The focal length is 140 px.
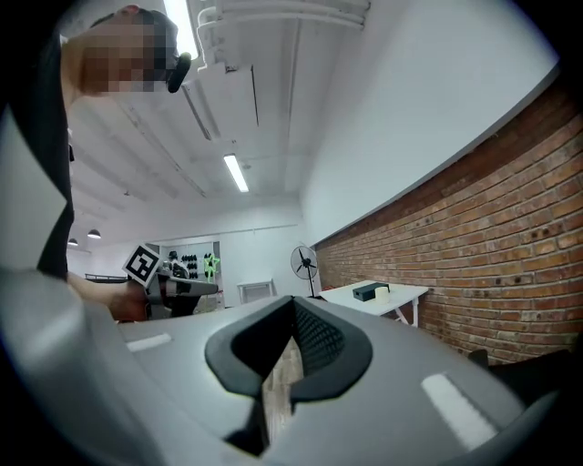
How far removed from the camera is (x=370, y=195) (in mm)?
1073

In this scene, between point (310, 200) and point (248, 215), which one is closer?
point (310, 200)

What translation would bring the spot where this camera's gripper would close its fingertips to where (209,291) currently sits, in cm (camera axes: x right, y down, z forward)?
(-17.2, 7.7, 14.1)

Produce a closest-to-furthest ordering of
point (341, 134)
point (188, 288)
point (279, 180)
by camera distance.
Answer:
point (188, 288) < point (341, 134) < point (279, 180)

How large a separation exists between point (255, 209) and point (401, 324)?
406.4cm

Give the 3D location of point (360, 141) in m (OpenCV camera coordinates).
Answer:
(0.594, -0.799, 1.042)

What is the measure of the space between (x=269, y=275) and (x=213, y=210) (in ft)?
8.333

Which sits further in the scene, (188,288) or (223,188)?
(223,188)

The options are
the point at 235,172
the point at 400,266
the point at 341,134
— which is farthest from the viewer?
the point at 235,172

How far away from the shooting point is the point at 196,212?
12.251ft

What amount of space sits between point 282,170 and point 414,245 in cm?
294.5

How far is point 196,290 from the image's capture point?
228 mm

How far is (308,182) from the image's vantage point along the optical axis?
9.640ft

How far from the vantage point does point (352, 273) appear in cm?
176.6

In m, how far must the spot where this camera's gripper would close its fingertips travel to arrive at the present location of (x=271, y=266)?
3.606

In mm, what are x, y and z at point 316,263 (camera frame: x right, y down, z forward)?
(540, 816, 3256)

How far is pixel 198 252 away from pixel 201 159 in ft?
8.573

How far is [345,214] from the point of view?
1.548m

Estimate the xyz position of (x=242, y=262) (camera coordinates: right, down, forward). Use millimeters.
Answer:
(-1388, 880, 3512)

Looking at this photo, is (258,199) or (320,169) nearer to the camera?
(320,169)

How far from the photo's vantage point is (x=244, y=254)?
11.710 ft

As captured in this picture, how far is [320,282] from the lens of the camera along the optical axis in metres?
3.483

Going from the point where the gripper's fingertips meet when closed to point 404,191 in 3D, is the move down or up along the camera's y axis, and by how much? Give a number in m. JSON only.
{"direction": "up", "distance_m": 0.307}

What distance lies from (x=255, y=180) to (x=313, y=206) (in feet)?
5.557

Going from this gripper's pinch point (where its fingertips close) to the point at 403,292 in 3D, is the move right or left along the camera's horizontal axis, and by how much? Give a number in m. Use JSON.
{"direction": "right", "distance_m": 0.776}

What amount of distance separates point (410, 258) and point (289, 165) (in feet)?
9.092

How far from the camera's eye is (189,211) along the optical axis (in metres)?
3.719
